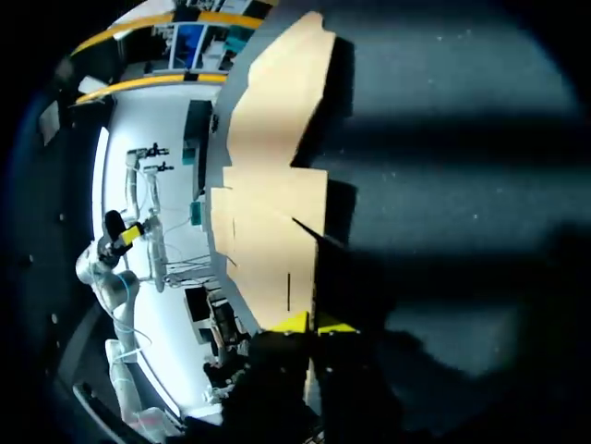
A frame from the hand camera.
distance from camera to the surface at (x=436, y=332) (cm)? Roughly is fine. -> 7 cm
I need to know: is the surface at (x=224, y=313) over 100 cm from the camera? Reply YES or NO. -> YES
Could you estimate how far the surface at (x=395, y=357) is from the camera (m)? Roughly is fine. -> 0.09 m
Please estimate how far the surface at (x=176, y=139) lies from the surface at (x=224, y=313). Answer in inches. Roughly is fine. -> 108 in
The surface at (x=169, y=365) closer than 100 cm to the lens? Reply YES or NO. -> NO
